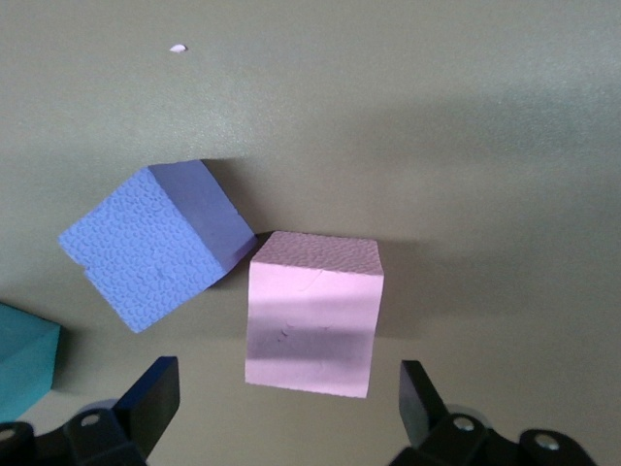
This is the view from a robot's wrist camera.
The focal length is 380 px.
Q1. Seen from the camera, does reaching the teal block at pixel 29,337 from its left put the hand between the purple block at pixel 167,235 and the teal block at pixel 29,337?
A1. No

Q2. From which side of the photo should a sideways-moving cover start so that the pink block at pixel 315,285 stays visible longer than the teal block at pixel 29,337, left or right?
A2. Left

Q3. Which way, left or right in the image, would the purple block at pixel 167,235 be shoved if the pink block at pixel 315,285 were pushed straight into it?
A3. Left

